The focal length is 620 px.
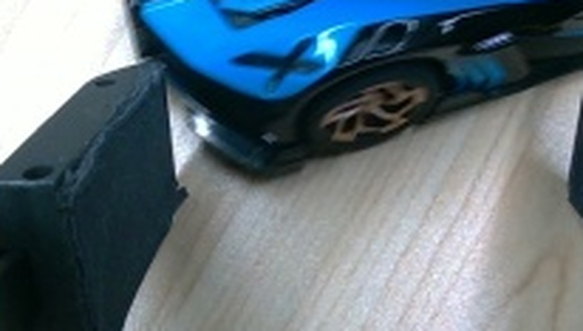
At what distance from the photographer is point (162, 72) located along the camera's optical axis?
3.35 inches

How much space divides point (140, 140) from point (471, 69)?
0.153 ft

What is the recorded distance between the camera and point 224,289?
0.327 feet

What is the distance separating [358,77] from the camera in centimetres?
8.0

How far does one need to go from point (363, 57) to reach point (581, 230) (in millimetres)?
51

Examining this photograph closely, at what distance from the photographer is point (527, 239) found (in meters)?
0.100

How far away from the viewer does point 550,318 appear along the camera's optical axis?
0.311 feet

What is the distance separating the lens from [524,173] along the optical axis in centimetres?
10.4

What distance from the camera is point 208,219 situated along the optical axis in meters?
0.104

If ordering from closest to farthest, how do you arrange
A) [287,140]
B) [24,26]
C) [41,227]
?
[41,227], [287,140], [24,26]

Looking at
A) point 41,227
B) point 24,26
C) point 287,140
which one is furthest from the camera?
point 24,26

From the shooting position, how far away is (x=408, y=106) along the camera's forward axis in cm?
9.1

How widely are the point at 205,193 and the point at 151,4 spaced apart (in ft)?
0.113

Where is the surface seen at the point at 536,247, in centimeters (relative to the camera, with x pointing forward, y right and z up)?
(9.9, 4.0, -1.4)

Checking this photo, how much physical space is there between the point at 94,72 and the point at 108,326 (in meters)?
0.059

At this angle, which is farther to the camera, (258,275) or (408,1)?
(258,275)

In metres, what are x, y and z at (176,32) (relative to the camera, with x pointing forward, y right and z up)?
(0.084, -0.015, 0.018)

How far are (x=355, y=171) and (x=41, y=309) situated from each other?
0.055 m

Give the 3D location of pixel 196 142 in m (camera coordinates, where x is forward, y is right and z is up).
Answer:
(0.109, -0.016, 0.004)

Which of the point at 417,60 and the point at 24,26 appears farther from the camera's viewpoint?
the point at 24,26

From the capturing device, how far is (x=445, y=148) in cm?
10.6

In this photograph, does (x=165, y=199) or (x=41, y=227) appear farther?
(x=165, y=199)

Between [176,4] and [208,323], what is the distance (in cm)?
4.8
